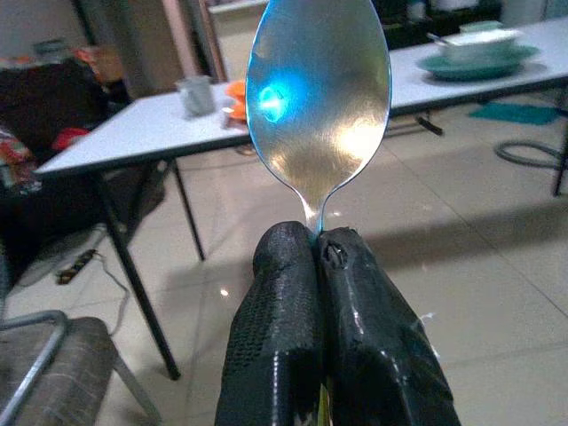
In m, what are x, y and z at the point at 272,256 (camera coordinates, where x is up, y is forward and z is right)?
(-0.009, 0.081, -0.003)

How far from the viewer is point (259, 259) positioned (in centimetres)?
8.5

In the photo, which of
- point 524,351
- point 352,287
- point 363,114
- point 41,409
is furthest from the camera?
point 524,351

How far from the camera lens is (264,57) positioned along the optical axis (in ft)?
0.378

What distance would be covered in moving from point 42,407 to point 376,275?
2.205 ft

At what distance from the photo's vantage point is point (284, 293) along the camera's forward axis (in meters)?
0.067

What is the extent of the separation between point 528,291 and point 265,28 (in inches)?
45.99

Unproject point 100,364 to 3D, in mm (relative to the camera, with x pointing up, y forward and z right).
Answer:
(-266, 647, -328)

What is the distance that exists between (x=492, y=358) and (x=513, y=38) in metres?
0.704

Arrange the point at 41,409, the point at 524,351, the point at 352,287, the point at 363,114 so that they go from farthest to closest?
the point at 524,351 → the point at 41,409 → the point at 363,114 → the point at 352,287

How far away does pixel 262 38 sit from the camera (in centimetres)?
11.5

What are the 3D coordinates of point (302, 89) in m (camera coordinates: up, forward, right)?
(0.039, 0.113, 0.005)

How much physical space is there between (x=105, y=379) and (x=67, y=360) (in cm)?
7.6

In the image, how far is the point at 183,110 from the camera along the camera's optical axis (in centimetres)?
86.2

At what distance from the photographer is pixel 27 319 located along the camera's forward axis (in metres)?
0.666

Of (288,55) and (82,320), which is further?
(82,320)

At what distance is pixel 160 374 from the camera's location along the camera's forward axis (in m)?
0.980

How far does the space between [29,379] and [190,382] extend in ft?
1.449

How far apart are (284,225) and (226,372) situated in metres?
0.048

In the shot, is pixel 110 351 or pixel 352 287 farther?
pixel 110 351

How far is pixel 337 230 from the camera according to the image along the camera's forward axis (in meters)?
0.098

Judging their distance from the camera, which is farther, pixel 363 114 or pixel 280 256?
pixel 363 114

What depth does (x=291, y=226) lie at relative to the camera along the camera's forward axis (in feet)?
0.327
